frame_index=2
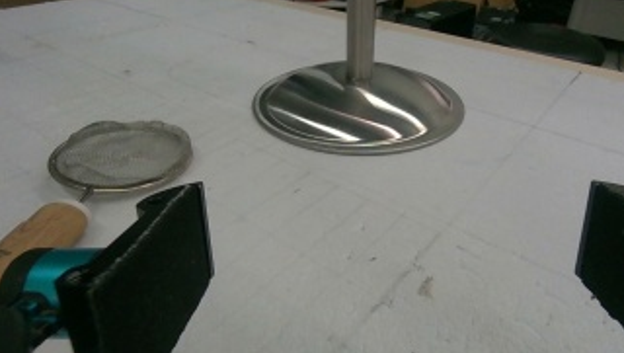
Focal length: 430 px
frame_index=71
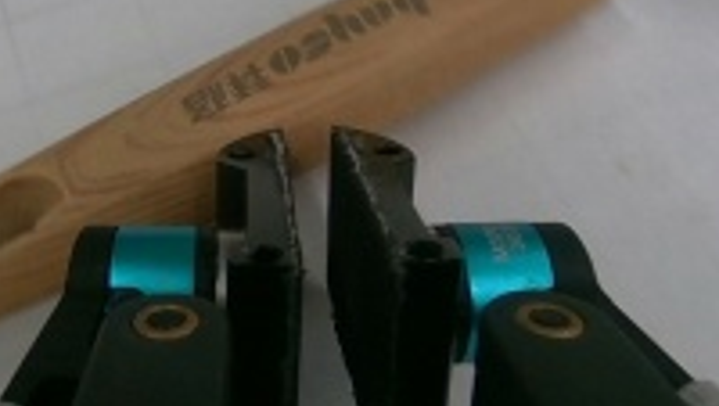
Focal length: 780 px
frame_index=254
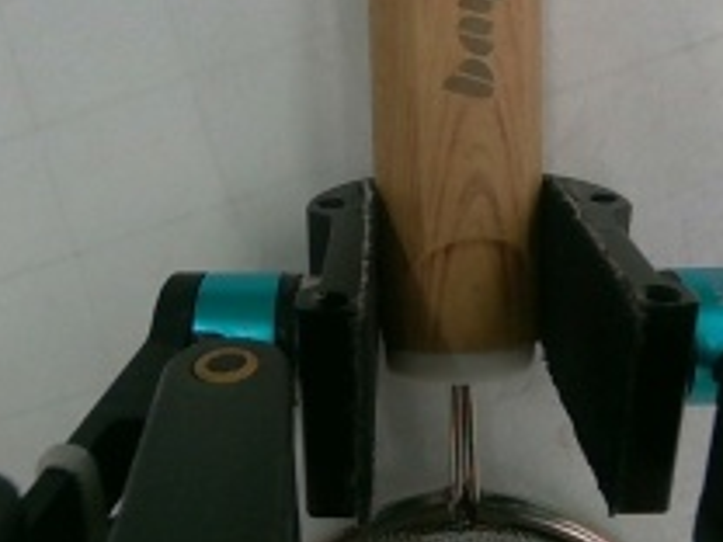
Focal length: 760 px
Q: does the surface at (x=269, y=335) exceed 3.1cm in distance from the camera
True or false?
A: true
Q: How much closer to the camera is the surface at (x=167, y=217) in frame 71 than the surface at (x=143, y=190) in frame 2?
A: 12cm
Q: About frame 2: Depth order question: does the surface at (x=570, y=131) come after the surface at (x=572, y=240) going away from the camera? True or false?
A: true
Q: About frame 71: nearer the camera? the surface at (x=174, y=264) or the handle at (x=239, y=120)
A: the surface at (x=174, y=264)
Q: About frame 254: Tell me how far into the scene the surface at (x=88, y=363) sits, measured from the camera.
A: 11cm
